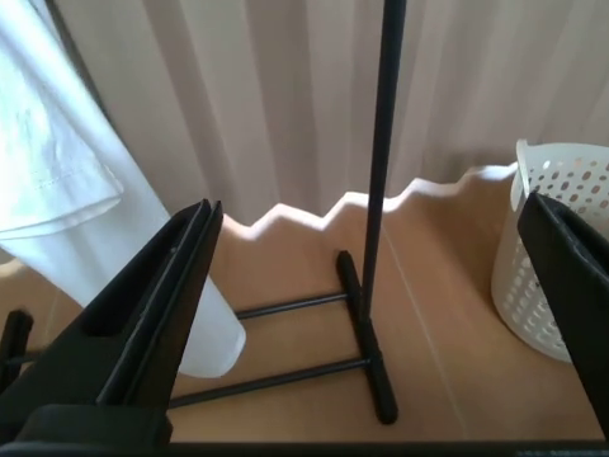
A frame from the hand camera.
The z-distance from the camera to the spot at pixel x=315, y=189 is 107.0 centimeters.
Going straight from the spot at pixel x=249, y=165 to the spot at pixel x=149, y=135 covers 22.5 centimeters.
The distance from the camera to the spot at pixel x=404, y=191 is 115.7 centimeters.
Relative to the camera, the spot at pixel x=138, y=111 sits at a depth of 83.6 centimeters.
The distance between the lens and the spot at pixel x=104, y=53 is 73.7 centimeters.
